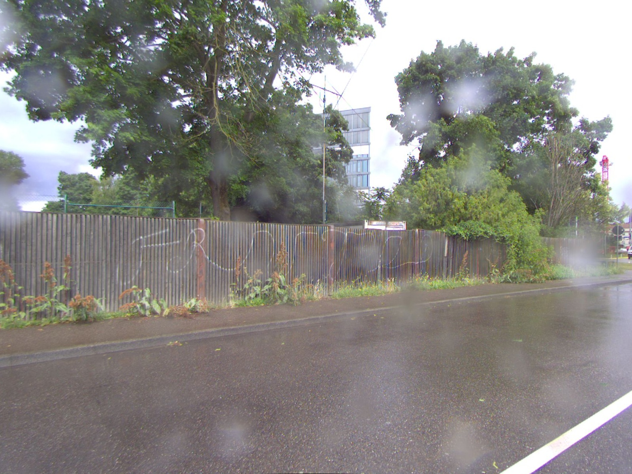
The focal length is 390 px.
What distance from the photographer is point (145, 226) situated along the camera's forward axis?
8.64 metres

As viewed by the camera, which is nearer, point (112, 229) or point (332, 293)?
point (112, 229)

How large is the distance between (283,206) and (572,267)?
1941cm

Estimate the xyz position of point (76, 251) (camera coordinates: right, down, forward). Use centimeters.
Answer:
(-486, 29, 785)

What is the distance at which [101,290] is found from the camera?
26.5 feet

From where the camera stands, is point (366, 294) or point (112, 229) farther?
point (366, 294)

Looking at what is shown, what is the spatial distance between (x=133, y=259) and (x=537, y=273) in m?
15.8

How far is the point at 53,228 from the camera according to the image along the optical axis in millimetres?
7653

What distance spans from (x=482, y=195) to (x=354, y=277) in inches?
412

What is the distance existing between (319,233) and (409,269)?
422 cm

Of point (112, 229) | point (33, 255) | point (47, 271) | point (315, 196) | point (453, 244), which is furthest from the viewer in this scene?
point (315, 196)

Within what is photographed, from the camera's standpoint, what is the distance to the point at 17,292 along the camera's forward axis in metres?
7.26

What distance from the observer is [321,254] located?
11530 mm

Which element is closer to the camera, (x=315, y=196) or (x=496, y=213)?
(x=496, y=213)

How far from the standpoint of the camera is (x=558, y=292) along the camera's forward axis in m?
19.8

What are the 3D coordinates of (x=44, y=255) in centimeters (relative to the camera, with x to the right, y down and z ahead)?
(-528, 36, 753)

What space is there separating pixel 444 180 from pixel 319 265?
11142 mm

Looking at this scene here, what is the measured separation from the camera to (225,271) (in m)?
9.71

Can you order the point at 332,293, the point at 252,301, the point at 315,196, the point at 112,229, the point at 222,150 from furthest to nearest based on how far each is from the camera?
the point at 315,196, the point at 222,150, the point at 332,293, the point at 252,301, the point at 112,229

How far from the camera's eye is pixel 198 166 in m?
16.6

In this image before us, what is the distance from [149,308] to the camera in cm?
840

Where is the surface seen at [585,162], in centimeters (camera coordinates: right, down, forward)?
(1933, -512, 2814)

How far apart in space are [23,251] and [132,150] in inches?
333
